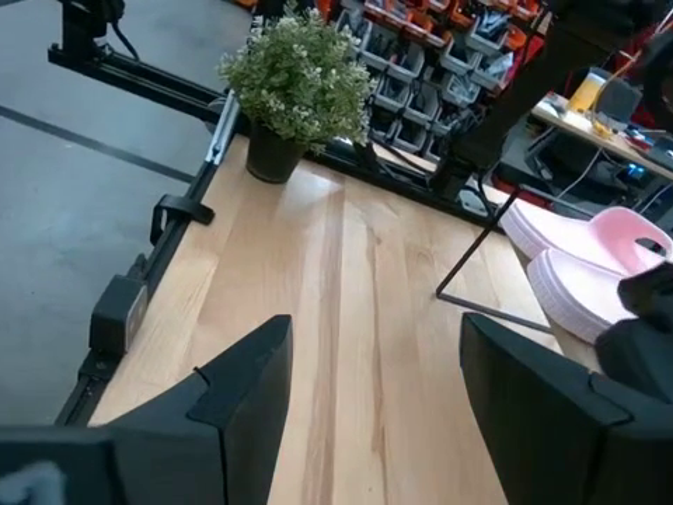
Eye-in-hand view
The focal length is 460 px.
[request] If I'm looking through this camera, how far away is the spot at column 289, row 143?
a) 57.9 cm b) 110.8 cm
[reply] a
[request] what's the real distance the spot at column 330, row 115 to the spot at column 407, row 128
a) 194.0 cm b) 116.9 cm
[reply] a
[request] What's the range from the camera to the spot at column 330, row 115?
a) 113.9 cm b) 53.6 cm c) 25.2 cm
[reply] b
